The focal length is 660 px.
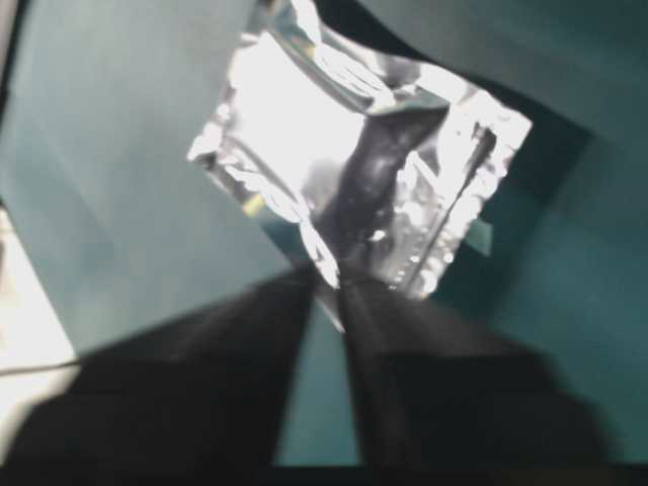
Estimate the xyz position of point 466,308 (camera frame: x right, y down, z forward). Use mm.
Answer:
(59, 22, 266)

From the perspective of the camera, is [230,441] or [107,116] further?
[107,116]

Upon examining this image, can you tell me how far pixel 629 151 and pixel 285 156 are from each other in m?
0.174

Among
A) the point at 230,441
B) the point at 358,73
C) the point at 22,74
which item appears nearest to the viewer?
the point at 230,441

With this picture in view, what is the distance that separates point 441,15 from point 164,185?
0.766 ft

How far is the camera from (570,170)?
231mm

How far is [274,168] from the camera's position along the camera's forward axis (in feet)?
1.142

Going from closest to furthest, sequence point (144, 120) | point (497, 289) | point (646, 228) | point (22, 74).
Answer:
point (646, 228), point (497, 289), point (144, 120), point (22, 74)

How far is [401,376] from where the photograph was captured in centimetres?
8.4

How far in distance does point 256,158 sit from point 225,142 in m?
0.031

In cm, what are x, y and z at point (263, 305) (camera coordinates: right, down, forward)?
(-1.0, 0.9, 11.6)

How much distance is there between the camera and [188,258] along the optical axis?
41.7cm

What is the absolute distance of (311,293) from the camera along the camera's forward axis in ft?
0.459

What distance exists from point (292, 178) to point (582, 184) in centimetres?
15.3

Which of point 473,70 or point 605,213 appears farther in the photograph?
point 473,70

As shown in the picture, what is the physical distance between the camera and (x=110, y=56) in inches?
19.22

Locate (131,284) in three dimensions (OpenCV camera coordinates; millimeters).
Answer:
(-137, 23, 478)

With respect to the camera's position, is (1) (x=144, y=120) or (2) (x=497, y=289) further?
(1) (x=144, y=120)

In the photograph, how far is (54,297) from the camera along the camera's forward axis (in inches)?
23.36

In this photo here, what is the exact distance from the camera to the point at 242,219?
37.3 cm

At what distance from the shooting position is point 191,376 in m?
0.085

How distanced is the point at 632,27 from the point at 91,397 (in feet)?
0.676

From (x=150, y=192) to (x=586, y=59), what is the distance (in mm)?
307
